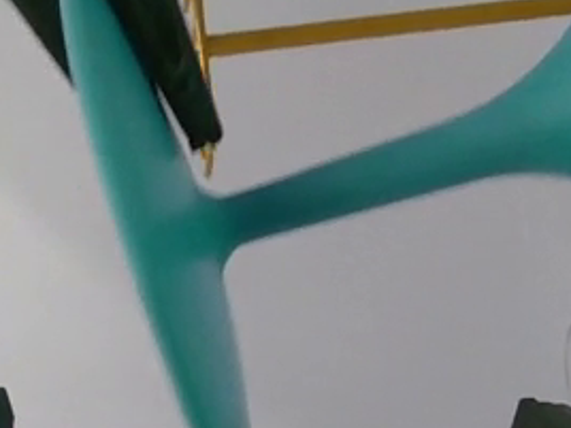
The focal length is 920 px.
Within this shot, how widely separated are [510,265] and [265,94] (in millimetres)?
261

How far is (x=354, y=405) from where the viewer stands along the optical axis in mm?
814

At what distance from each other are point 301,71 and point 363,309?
0.699ft

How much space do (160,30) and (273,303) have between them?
2.265ft

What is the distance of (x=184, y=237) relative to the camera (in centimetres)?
10.8

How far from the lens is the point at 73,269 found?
0.799 m

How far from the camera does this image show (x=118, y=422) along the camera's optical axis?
0.809 metres

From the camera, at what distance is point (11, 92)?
789mm

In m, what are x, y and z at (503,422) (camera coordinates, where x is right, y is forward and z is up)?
(0.197, 0.820, -0.190)

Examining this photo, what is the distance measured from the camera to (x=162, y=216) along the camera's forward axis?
106 mm

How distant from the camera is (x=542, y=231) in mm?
810

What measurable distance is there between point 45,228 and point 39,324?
8.5 cm

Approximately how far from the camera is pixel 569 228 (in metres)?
0.811

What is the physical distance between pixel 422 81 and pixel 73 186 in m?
0.313

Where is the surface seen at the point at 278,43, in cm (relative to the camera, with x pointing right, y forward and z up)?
(-0.4, 43.1, 7.7)

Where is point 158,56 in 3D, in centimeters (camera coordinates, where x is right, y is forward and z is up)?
(-1.7, 12.4, 2.1)

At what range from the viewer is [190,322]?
104 mm
